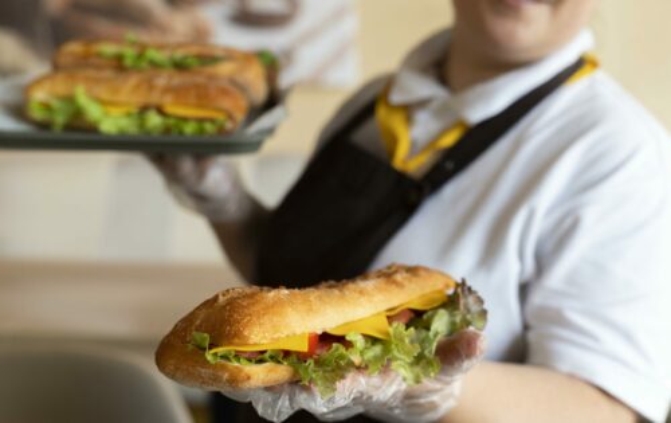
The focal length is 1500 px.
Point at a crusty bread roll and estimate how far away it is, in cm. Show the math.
Position in the image: (282, 321)
Opposite edges: (156, 361), (451, 278)
Size in pixels = √((451 − 156)² + (361 − 278)²) = 306 px
Physical size ≈ 19.1 cm
Distance = focal length × physical size / size in pixels = 1500 × 19.1 / 306 = 93.6 cm
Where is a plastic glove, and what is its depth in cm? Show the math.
Position in the image: (205, 185)
Opposite edges: (150, 155), (250, 211)
Size in pixels = √((250 − 150)² + (211 − 155)²) = 115 px
Physical size ≈ 11.6 cm
Distance = focal length × physical size / size in pixels = 1500 × 11.6 / 115 = 151.3 cm
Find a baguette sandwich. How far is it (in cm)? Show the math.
Position in the image: (320, 332)
Opposite edges: (156, 356), (481, 308)
Size in pixels = √((481 − 156)² + (356 − 308)²) = 329 px
Physical size ≈ 20.7 cm
Distance = focal length × physical size / size in pixels = 1500 × 20.7 / 329 = 94.4 cm
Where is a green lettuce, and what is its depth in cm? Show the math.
Position in the image: (375, 351)
Opposite edges: (211, 361), (485, 324)
Size in pixels = √((485 − 211)² + (361 − 324)²) = 276 px
Physical size ≈ 17.8 cm
Distance = focal length × physical size / size in pixels = 1500 × 17.8 / 276 = 96.7 cm
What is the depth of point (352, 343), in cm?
95.4
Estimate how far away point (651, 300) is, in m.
1.170
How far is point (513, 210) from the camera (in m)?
1.234
